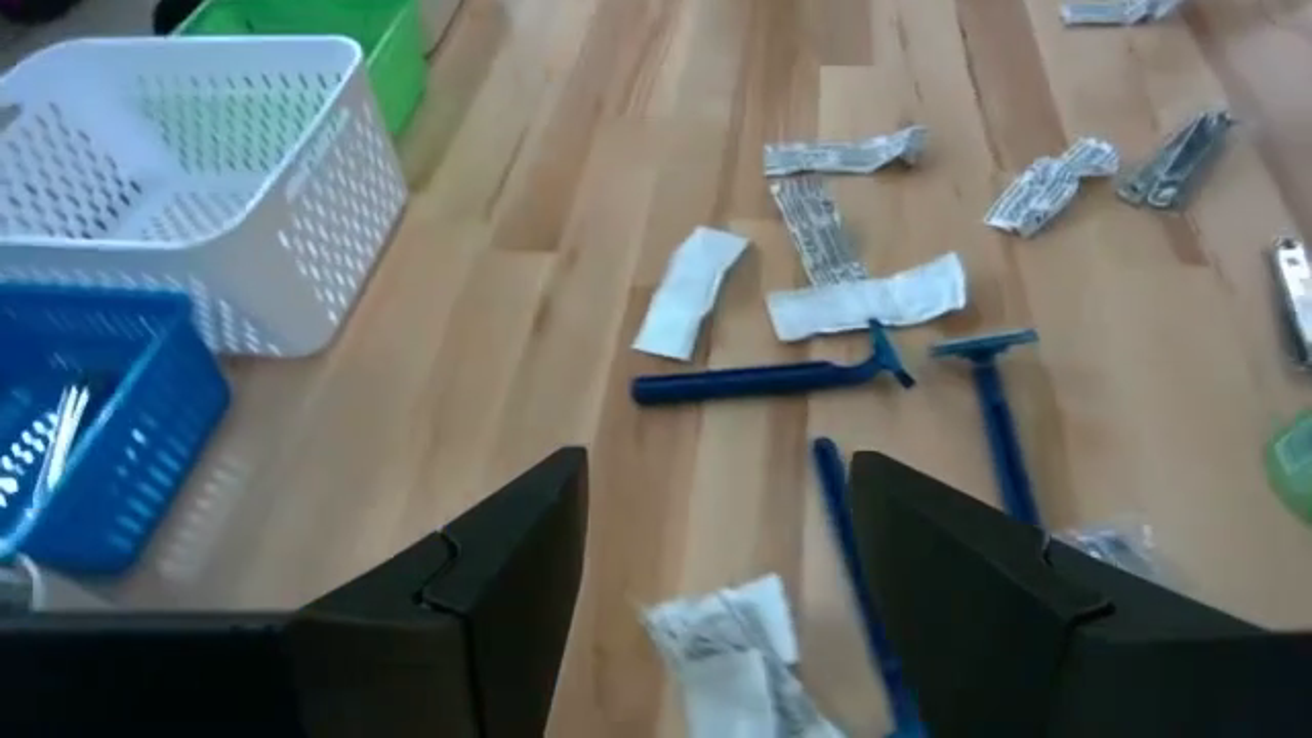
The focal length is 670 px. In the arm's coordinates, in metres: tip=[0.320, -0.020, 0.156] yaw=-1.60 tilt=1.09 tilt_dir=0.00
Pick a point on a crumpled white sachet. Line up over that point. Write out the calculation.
Crumpled white sachet: at (718, 636)
Spot straight below the gripper: (717, 716)
Error right in the picture ≈ 0.001 m
Error up in the picture ≈ 0.024 m
Picture right, in the arm's axes = (cos(yaw), sin(yaw)) = (cos(-1.60), sin(-1.60)) = (-0.029, -1.000)
Picture up, in the arm's axes = (-sin(yaw), cos(yaw)) = (1.000, -0.029)
Move = error right × picture right + error up × picture up = 0.001 × (-0.029, -1.000) + 0.024 × (1.000, -0.029) = (0.024, -0.002) m
Goal = tip + move = (0.320, -0.020) + (0.024, -0.002) = (0.344, -0.022) m
Length of the move = √(0.024² + (-0.002)²) = 0.024 m
Already lined up (within 0.02 m)? 0.024 ≥ 0.02, so no
